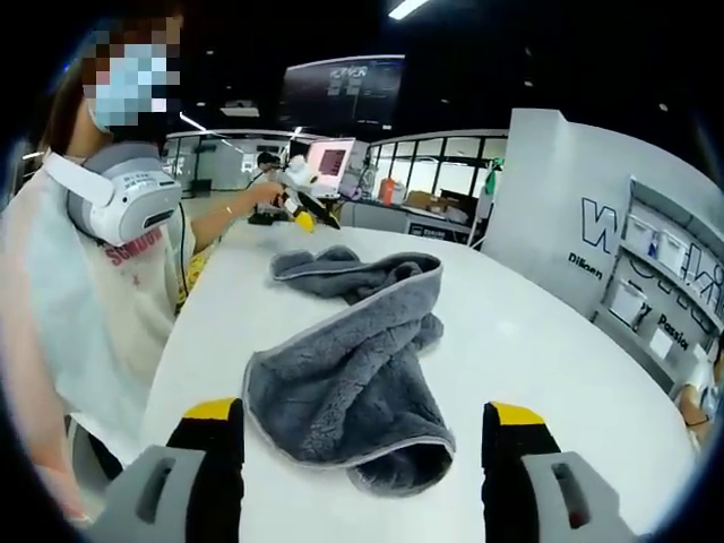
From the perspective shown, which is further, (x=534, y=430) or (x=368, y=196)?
(x=368, y=196)

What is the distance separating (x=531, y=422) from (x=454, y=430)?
162 millimetres

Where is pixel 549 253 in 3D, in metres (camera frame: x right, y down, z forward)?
(1.918, -0.378, 1.893)

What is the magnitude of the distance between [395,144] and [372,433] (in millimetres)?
6743

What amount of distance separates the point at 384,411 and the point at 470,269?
732mm

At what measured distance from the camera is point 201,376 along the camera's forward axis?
0.199 metres

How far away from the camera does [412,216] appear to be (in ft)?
7.642

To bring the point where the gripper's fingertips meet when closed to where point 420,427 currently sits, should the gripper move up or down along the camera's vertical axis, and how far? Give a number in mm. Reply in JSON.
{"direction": "down", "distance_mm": 42}

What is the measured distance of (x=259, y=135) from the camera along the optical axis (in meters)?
4.917

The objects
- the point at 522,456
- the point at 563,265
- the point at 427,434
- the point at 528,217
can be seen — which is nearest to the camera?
the point at 522,456

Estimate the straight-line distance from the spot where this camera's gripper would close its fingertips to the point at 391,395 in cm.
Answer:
8.6

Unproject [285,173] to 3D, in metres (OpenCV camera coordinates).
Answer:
(-0.184, -0.278, 0.497)

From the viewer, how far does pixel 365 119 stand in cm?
73.1

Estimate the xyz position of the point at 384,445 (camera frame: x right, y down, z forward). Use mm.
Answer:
(14, 102, 133)

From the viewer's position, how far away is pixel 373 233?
99.6 centimetres

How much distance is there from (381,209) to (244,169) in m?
4.938

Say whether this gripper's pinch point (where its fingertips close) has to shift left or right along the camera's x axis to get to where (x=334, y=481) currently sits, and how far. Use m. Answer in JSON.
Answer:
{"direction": "left", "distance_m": 0.034}

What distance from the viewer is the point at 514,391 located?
26.1cm

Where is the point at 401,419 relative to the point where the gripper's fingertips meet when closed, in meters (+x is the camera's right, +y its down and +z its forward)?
(0.019, 0.047, 0.041)

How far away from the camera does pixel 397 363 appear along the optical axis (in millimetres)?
230

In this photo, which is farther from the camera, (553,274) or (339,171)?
(553,274)

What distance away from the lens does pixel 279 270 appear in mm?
411

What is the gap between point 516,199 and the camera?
87.18 inches

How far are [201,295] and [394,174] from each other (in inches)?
241.86

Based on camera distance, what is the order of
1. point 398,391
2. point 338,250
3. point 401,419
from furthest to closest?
point 338,250 → point 398,391 → point 401,419

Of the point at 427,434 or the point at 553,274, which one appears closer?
the point at 427,434

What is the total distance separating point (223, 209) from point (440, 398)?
61.5 centimetres
